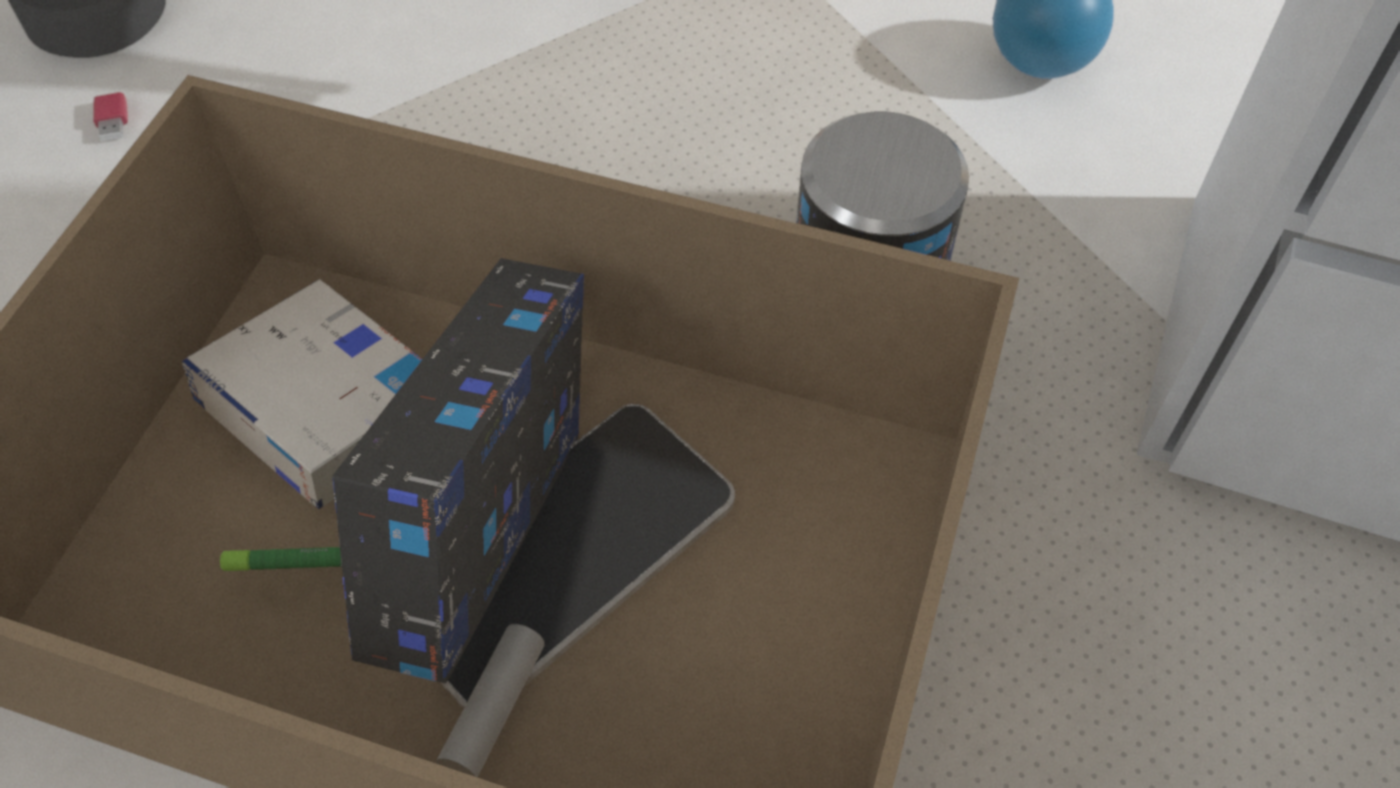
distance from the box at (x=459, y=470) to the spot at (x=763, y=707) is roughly 177 mm
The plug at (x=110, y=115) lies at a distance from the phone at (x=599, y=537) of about 393 mm.
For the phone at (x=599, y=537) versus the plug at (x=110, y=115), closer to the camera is the phone.
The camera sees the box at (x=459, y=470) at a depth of 457 mm.
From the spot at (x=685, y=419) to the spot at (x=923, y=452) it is 114 mm.
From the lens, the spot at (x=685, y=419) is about 628 mm away.
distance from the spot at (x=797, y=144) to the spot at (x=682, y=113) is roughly 69 mm
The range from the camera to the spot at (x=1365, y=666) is 561 mm.
